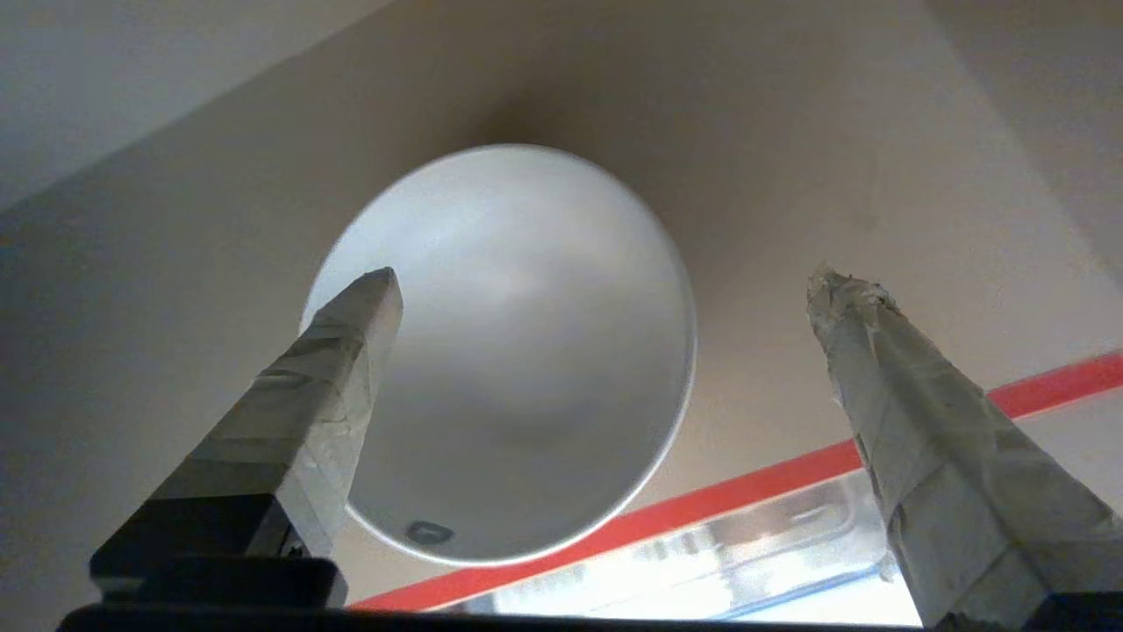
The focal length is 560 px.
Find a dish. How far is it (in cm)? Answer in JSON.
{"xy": [518, 351], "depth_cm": 19.7}
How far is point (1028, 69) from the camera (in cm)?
18.9
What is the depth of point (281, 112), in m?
0.282
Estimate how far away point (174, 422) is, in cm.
25.5
